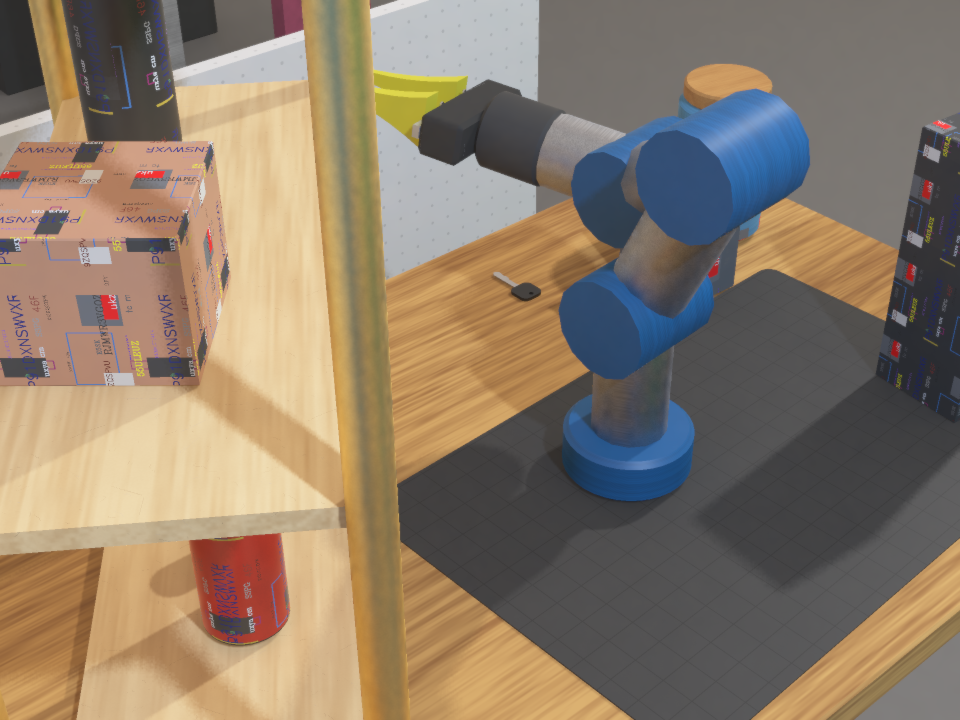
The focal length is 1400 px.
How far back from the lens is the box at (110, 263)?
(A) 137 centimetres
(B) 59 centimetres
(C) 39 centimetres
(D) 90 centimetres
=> B
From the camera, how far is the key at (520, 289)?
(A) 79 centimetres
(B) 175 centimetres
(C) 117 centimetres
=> C
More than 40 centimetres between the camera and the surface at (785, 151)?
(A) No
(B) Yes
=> B
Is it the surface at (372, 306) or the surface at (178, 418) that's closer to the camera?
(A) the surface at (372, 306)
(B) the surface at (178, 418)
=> A
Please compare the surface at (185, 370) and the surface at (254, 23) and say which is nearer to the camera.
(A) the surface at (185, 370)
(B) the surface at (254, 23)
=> A
